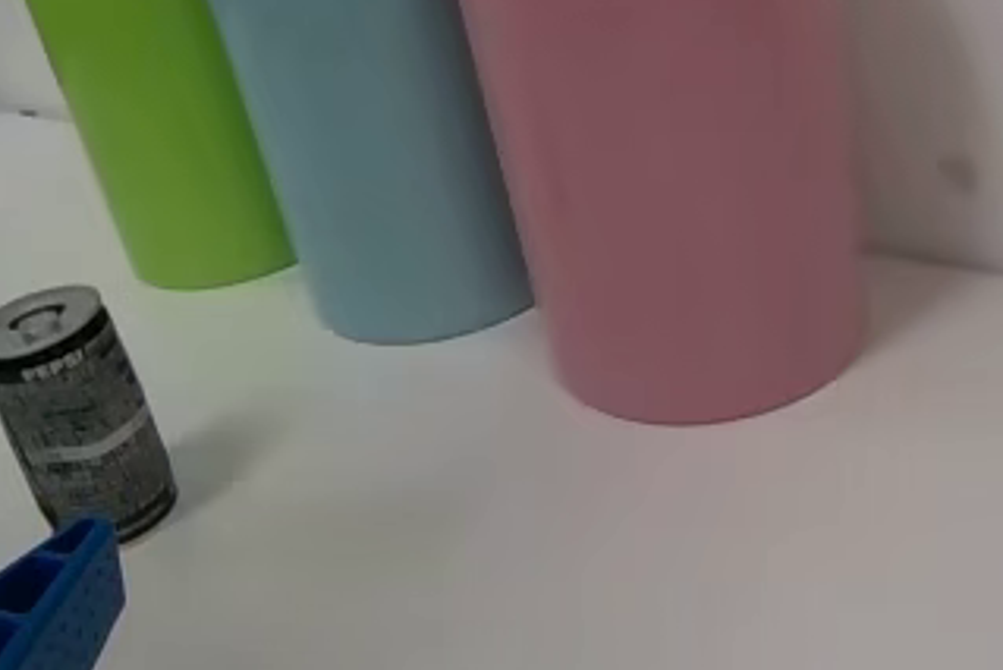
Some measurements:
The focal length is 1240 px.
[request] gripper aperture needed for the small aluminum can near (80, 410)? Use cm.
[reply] Probably around 5.7 cm.
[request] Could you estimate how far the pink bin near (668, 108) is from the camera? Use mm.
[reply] Close to 461 mm.
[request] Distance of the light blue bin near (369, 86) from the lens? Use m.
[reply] The camera is 0.568 m from the light blue bin near (369, 86).
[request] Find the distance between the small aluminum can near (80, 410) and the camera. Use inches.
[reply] Roughly 19.5 in.
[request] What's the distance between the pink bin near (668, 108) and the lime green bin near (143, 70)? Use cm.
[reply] 34.2 cm
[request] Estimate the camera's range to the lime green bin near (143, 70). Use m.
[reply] Somewhere near 0.671 m.
